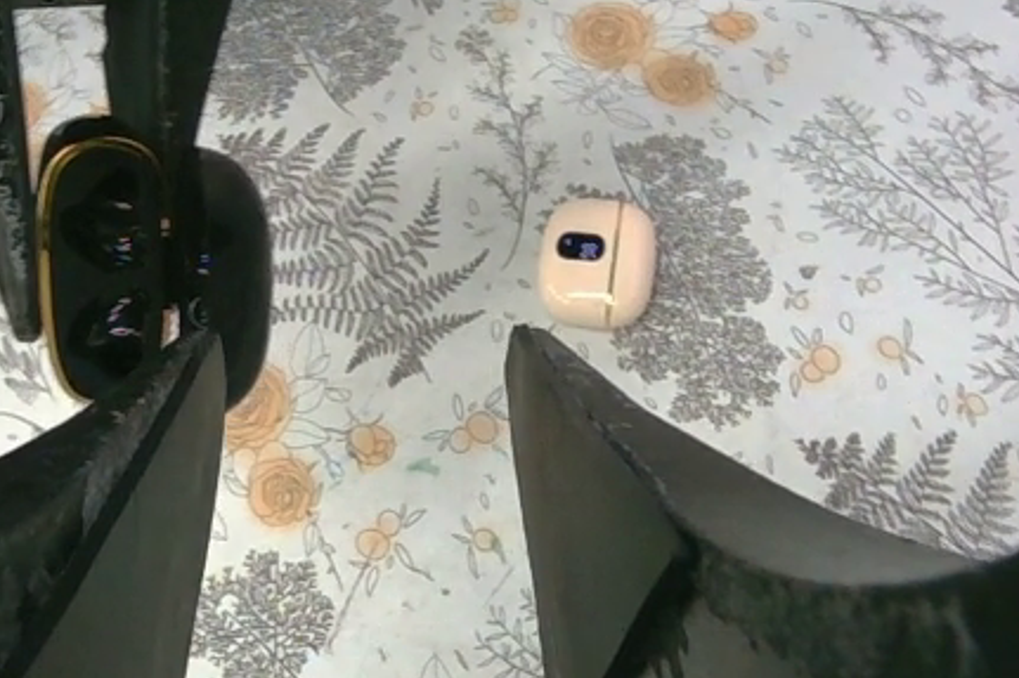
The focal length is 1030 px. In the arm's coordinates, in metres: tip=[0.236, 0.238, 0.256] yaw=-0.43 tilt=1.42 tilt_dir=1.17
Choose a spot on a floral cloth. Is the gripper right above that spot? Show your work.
Floral cloth: pixel (835, 27)
Going straight down, the gripper lands at: (505, 637)
Gap right in the picture ≈ 0.165 m
Gap up in the picture ≈ 0.252 m
Picture right, in the arm's axes = (cos(yaw), sin(yaw)) = (cos(-0.43), sin(-0.43)) = (0.909, -0.417)
Picture up, in the arm's axes = (-sin(yaw), cos(yaw)) = (0.417, 0.909)
Move = gap right × picture right + gap up × picture up = 0.165 × (0.909, -0.417) + 0.252 × (0.417, 0.909) = (0.255, 0.160) m
New position = tip + move = (0.236, 0.238) + (0.255, 0.160) = (0.491, 0.398) m
Length of the move = √(0.255² + 0.160²) = 0.301 m
Lined up (within 0.02 m)? 0.301 ≥ 0.02, so no
